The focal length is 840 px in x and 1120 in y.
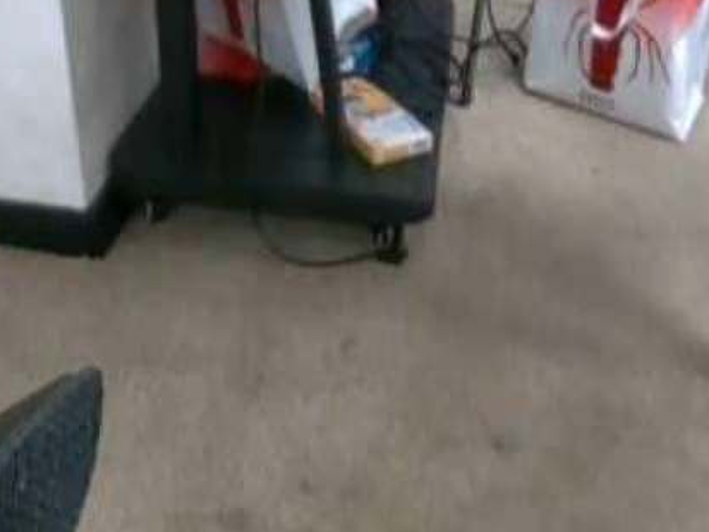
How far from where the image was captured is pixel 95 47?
3.410ft

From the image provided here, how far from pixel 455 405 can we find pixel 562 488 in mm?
137

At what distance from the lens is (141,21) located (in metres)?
1.171

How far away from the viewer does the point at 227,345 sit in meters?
0.943

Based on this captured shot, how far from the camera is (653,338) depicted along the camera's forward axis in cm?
99.3

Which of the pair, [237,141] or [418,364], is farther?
[237,141]

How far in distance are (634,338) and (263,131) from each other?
527 mm

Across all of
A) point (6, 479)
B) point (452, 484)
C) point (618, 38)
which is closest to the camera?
point (6, 479)

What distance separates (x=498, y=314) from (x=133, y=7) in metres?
0.572

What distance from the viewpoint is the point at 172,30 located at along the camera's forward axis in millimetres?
1057

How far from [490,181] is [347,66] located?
250 mm

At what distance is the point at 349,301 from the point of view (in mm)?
1017

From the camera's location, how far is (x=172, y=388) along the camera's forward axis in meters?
0.885

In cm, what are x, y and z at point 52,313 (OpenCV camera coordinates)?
(-34.7, 4.3, 96.9)

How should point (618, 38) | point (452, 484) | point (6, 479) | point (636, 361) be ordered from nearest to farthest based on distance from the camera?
1. point (6, 479)
2. point (452, 484)
3. point (636, 361)
4. point (618, 38)

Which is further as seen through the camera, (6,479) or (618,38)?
(618,38)

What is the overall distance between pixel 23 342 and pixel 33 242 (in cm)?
15.4

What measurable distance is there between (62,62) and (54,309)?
0.694ft

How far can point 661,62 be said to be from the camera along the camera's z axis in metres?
1.367

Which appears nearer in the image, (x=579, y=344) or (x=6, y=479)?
(x=6, y=479)

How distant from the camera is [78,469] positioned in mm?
109

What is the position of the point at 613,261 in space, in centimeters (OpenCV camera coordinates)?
(35.1, -0.2, 111.8)

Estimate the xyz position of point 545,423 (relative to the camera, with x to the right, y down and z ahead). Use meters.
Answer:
(0.204, 0.127, 0.875)
